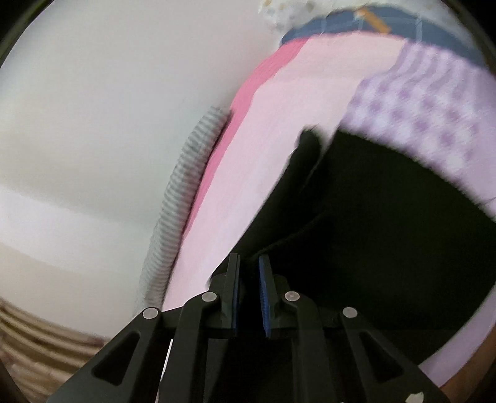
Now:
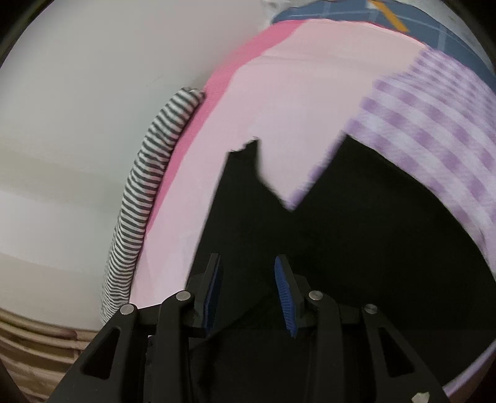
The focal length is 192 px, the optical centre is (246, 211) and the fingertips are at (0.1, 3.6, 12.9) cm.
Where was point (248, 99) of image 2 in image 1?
[267, 112]
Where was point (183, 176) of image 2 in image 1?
[217, 183]
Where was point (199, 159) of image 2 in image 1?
[232, 165]
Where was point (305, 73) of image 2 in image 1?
[309, 85]
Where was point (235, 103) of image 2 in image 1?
[258, 117]
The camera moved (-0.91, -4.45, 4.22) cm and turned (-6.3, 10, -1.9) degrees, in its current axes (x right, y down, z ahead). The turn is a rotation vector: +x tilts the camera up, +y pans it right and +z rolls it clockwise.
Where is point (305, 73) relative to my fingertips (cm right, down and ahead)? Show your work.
Same point in image 1: (309, 85)
Lens distortion: too large to triangulate
Depth ≈ 17.2 cm
Right of the camera ≈ 6.9 cm
Down from the camera ≈ -16.1 cm
From the fingertips = (right, down, depth) − fingertips = (6.9, -16.1, 17.2) − (0.1, 3.6, 12.9) = (6.8, -19.7, 4.3) cm
If I closed now, would that point be between the fingertips? no
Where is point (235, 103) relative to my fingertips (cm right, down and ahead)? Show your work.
Same point in image 1: (258, 117)
Lens distortion: too large to triangulate
Depth ≈ 26.0 cm
Right of the camera ≈ -1.7 cm
Down from the camera ≈ -16.5 cm
From the fingertips = (right, down, depth) − fingertips = (-1.7, -16.5, 26.0) − (0.1, 3.6, 12.9) = (-1.8, -20.1, 13.1) cm
If I closed now, would that point be between the fingertips? no
